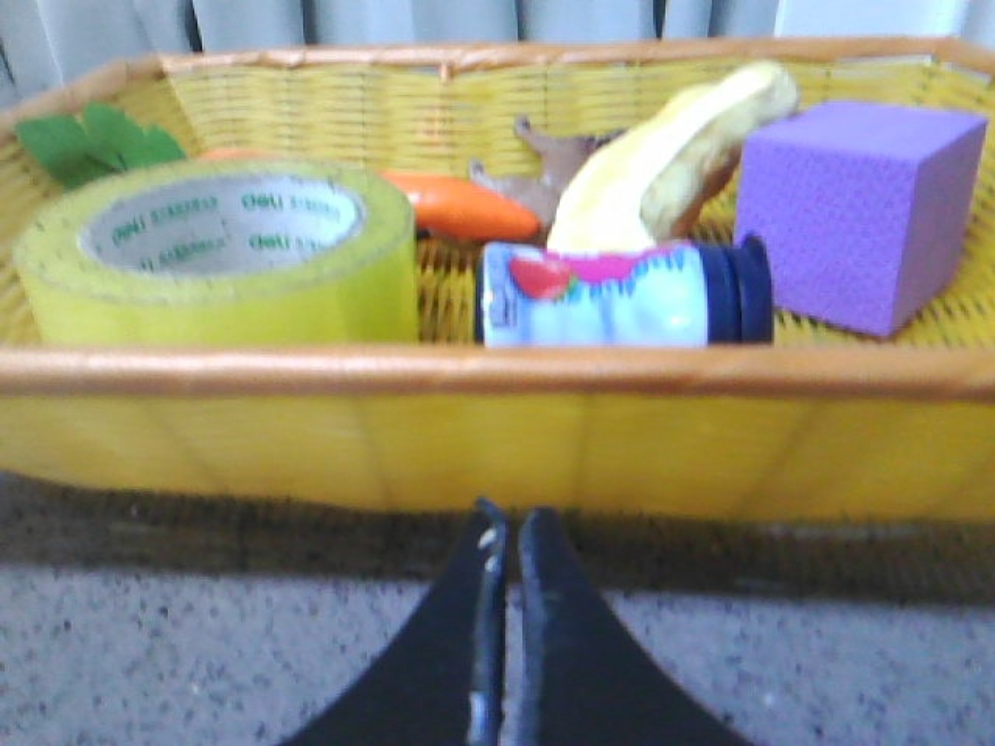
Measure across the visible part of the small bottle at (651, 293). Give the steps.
Actual size: about 7.9 cm
Edges: (480, 299), (770, 290)
Apparent size = sqrt((770 - 480)^2 + (299 - 290)^2) = 290 px
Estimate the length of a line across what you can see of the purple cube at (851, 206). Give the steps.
Actual size: about 8.6 cm
Edges: (828, 323), (872, 104)
Apparent size = sqrt((872 - 828)^2 + (323 - 104)^2) = 223 px
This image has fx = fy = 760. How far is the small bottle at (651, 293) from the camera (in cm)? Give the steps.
Distance = focal length * actual size / apparent size = 760 * 7.9 / 290 = 20.7 cm
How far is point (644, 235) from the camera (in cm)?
26.4
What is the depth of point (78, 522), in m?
0.20
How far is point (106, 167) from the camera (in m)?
0.31
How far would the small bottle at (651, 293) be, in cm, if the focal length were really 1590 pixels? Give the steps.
Distance = focal length * actual size / apparent size = 1590 * 7.9 / 290 = 43.3 cm
